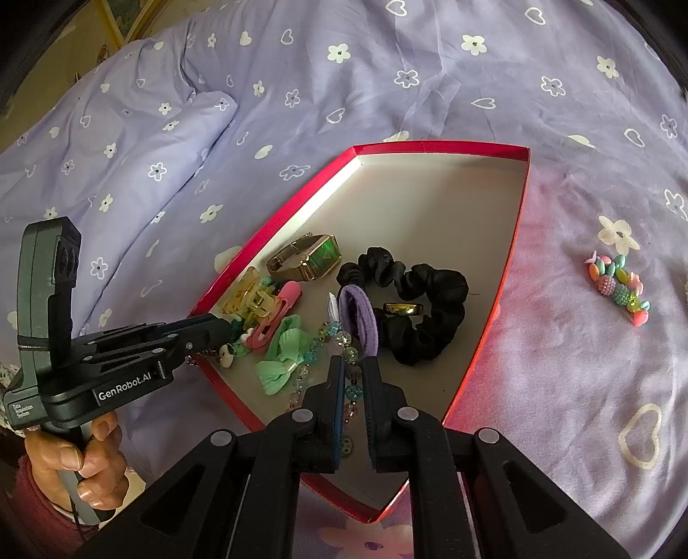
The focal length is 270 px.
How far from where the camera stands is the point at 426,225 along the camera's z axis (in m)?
0.197

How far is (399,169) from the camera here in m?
0.262

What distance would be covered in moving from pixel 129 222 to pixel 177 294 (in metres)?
0.351

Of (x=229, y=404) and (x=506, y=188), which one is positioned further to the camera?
(x=506, y=188)

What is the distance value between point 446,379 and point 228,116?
2.411ft

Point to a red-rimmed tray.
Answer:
(516,215)

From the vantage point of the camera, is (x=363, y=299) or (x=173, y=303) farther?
(x=173, y=303)

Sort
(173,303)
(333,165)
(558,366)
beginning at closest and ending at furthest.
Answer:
(558,366)
(173,303)
(333,165)

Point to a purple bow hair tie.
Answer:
(359, 318)

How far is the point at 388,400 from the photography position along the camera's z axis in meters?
0.088

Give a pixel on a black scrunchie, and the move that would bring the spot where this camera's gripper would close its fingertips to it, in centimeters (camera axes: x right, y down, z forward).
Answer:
(426, 297), offset (4.2, -3.5, 1.4)

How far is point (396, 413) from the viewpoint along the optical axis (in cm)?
7.9

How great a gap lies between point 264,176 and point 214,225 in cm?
10.4

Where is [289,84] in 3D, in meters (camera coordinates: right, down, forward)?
(-0.125, -0.435, 0.411)

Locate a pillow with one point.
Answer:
(108,151)

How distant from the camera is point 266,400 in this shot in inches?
5.89

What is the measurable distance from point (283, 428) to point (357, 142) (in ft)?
1.188

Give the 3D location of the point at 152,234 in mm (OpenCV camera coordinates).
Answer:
(-383, -116, 402)

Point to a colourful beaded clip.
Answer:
[619, 288]

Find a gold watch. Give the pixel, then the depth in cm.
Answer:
(310, 258), 18.9 cm

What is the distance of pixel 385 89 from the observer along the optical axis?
338 millimetres

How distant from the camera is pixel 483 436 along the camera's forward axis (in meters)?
0.065

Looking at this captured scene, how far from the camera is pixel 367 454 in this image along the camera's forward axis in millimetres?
110
